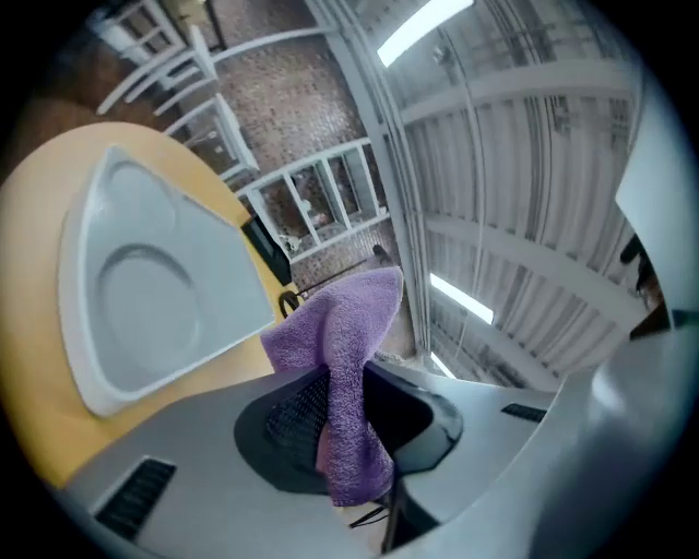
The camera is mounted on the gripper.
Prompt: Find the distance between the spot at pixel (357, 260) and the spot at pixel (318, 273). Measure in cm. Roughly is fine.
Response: 72 centimetres

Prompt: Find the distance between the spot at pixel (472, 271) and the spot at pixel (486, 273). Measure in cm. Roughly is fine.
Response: 25 centimetres

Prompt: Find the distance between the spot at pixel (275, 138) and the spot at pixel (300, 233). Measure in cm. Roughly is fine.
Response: 136 centimetres

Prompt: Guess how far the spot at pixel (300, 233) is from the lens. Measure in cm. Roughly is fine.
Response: 233 centimetres

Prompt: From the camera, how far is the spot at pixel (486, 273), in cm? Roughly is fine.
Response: 203 centimetres

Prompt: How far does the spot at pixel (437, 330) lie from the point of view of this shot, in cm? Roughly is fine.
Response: 399 centimetres

